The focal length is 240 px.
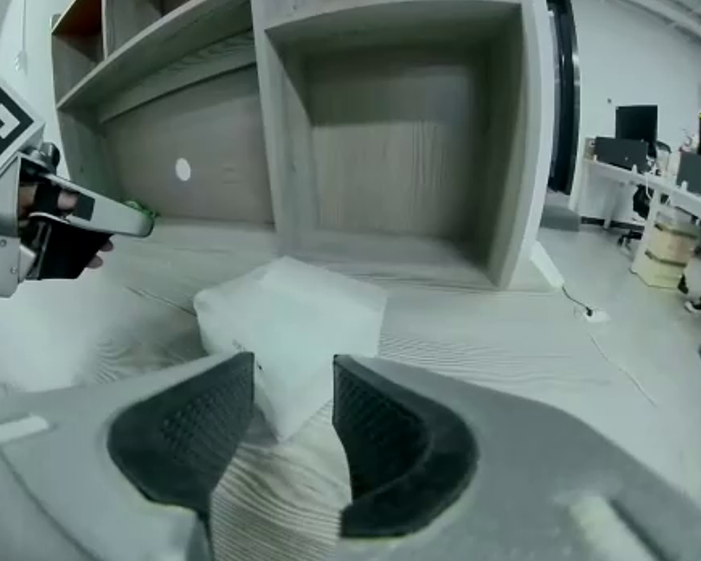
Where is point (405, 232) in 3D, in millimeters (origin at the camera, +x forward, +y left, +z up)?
(378, -86, 72)

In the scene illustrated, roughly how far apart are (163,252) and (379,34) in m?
0.435

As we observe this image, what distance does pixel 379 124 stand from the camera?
30.0 cm

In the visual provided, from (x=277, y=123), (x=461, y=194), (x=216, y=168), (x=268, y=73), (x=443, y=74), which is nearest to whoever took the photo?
(x=268, y=73)

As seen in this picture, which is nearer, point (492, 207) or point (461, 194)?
point (492, 207)

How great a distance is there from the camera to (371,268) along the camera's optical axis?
0.290m

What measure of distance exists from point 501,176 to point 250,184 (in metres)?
0.382

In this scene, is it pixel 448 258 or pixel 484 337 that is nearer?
pixel 484 337

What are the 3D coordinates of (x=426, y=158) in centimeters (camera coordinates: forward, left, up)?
(31.4, -11.1, 16.4)

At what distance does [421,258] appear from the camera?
311 mm

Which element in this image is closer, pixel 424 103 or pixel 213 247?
pixel 424 103

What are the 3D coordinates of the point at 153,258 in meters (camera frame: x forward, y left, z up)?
(0.301, 0.303, 0.024)

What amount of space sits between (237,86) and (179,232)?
0.293 meters

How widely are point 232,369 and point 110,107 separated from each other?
2.370ft

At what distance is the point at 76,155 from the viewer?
30.7 cm

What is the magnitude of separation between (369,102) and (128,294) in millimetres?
416

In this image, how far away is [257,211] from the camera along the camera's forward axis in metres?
0.412

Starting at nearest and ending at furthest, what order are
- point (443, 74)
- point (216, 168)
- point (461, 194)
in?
point (443, 74) < point (461, 194) < point (216, 168)

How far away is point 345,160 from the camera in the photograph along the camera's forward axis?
13.20 inches

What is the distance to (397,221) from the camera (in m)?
0.374

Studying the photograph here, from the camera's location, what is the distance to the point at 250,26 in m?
0.214

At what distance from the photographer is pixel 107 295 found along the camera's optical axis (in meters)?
0.222

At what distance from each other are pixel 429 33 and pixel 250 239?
14.51 inches
